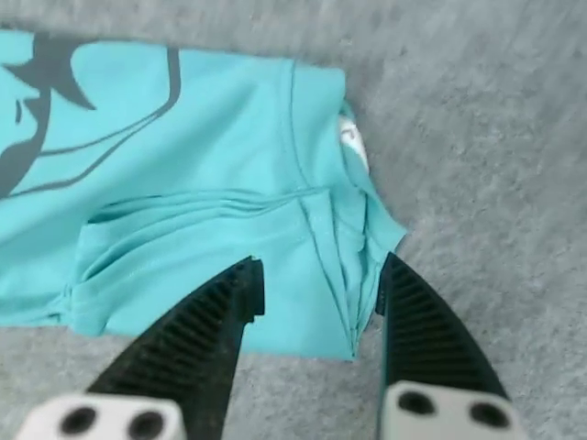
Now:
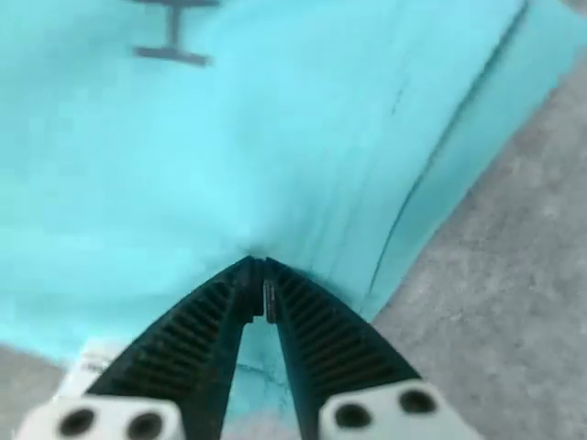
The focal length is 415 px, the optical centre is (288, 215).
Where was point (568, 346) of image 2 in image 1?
hidden
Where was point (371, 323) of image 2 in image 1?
hidden
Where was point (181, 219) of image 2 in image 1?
[83, 230]
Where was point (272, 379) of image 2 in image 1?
hidden
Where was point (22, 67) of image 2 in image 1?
out of view
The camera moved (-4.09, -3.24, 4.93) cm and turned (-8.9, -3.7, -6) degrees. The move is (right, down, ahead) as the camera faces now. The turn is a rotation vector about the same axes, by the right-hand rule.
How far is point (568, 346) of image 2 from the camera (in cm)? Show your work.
Same point in image 1: hidden, so can't triangulate
Estimated depth: about 16.1 cm
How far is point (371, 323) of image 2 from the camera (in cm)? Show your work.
Same point in image 1: hidden, so can't triangulate
Estimated depth: about 16.0 cm
